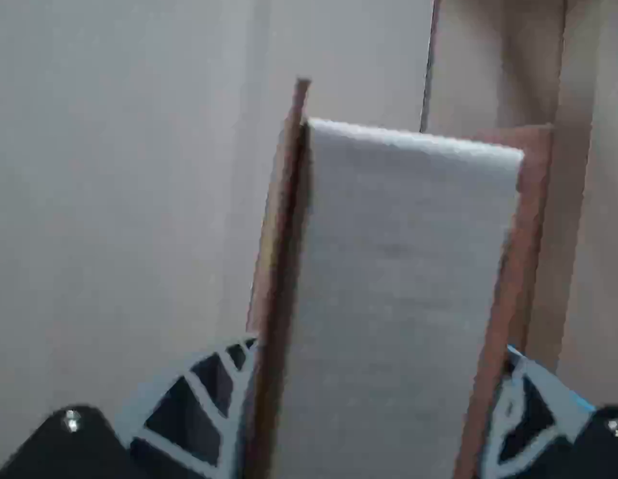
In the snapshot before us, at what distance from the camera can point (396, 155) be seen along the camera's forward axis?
0.277 ft

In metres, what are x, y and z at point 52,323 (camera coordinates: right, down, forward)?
(-0.695, 0.230, 1.275)

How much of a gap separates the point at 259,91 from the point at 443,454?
1.189 meters

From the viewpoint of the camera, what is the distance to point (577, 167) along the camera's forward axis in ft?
5.555

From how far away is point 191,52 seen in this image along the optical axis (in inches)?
50.23

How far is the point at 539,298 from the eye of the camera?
1859mm

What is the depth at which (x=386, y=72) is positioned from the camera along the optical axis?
1.294m

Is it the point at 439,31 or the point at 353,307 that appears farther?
the point at 439,31

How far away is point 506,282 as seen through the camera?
0.280ft

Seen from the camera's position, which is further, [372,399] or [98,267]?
[98,267]

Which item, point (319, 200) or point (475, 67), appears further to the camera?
point (475, 67)

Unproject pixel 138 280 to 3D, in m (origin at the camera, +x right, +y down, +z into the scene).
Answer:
(-0.479, 0.116, 1.335)

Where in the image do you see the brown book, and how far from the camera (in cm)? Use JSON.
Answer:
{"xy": [403, 314], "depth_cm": 8.8}

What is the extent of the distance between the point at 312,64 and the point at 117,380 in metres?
1.038

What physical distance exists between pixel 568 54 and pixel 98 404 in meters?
2.098

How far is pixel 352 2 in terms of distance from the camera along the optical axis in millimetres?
1223

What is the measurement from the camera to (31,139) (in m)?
1.180

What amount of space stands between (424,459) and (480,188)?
0.179 feet
